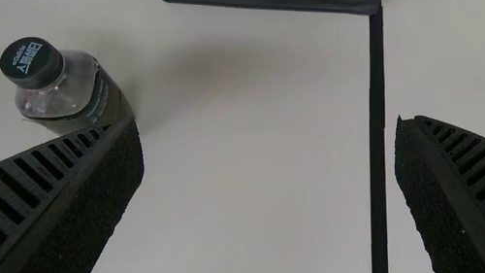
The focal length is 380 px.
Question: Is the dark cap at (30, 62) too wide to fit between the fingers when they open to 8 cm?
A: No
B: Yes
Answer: A

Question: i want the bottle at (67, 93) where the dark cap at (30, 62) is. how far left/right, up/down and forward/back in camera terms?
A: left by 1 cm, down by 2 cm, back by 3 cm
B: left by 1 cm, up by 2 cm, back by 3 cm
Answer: B

